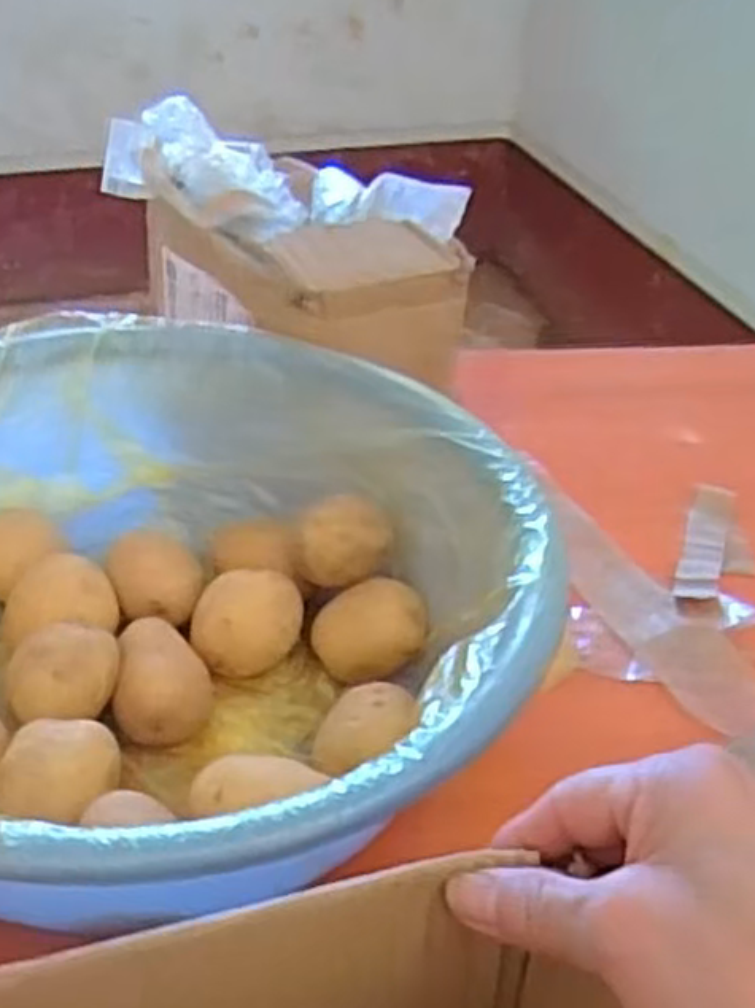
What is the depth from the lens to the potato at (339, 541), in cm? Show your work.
Edge pixels: (296, 538), (393, 538)
Real size across the line of sight ≈ 4.5 cm
Size in the image = 393 - 296 = 97 px
Focal length ≈ 1120 px
Depth = focal length * real size / size in the image = 1120 * 4.5 / 97 = 52.0 cm
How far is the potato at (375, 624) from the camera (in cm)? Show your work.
Edge pixels: (310, 631), (428, 631)
Real size across the line of sight ≈ 5.5 cm
Size in the image = 428 - 310 = 118 px
Depth = focal length * real size / size in the image = 1120 * 5.5 / 118 = 52.2 cm
